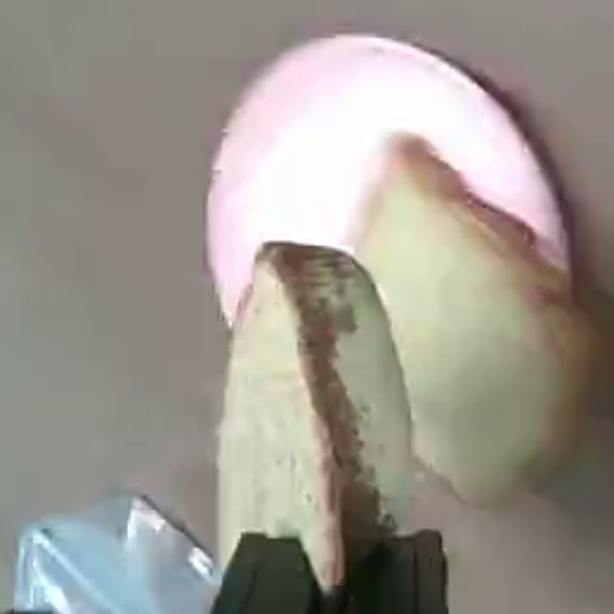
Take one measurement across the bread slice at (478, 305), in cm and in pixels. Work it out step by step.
Physical size: about 14.2 cm
Endpoints: (431, 152), (531, 477)
Size in pixels = sqrt((531 - 431)^2 + (477 - 152)^2) = 340 px
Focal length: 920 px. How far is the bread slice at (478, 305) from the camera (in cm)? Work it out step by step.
Distance from the camera = focal length * physical size / size in pixels = 920 * 14.2 / 340 = 38.4 cm
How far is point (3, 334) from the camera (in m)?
0.68
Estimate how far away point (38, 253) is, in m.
0.63
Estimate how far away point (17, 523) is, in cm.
71.9
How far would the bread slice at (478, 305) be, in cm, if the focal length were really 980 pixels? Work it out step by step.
Distance from the camera = focal length * physical size / size in pixels = 980 * 14.2 / 340 = 40.9 cm
